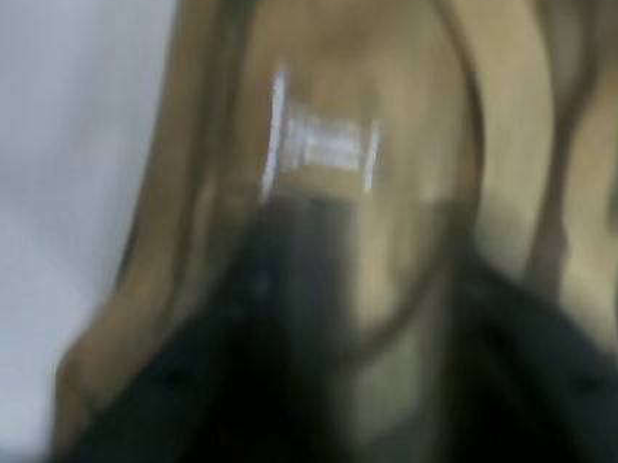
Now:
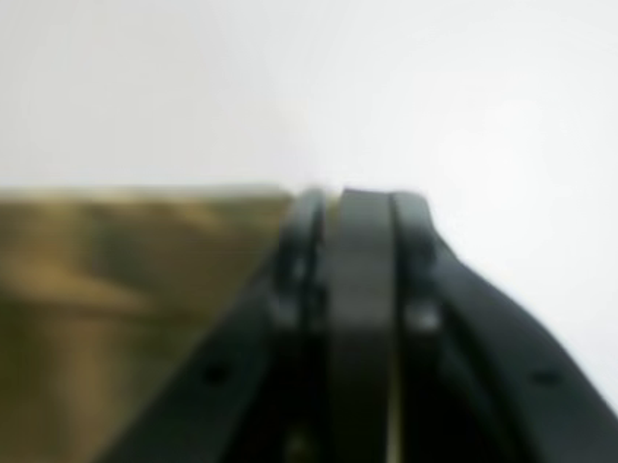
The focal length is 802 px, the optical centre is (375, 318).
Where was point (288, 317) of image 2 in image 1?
on the gripper
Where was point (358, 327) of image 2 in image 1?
moved
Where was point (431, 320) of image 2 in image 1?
on the gripper
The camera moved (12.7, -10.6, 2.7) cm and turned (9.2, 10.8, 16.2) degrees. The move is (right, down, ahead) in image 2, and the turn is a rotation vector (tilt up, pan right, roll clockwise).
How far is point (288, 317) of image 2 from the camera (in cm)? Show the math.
Same point in image 1: it moves with the camera, so can't triangulate
Depth by eye ≈ 9.2 cm
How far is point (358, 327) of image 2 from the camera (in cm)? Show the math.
Same point in image 1: it moved, so can't triangulate
Depth by eye ≈ 8.8 cm
